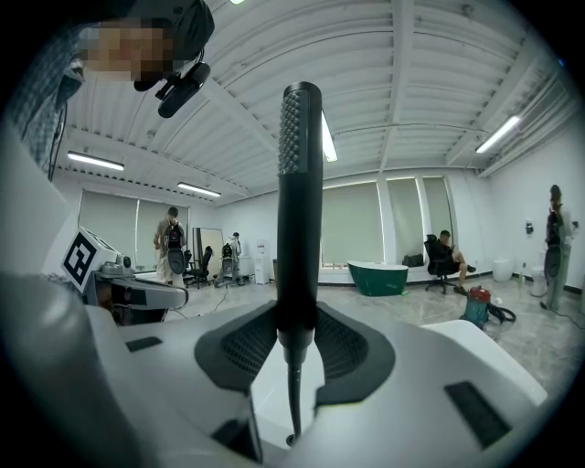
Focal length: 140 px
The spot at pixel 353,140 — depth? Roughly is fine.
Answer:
229 cm
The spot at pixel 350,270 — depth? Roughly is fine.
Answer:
288 cm
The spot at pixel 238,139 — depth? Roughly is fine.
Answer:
212 cm
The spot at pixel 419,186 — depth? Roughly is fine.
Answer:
272 cm
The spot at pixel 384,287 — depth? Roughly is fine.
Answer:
242 cm
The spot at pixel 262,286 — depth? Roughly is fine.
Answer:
376 cm
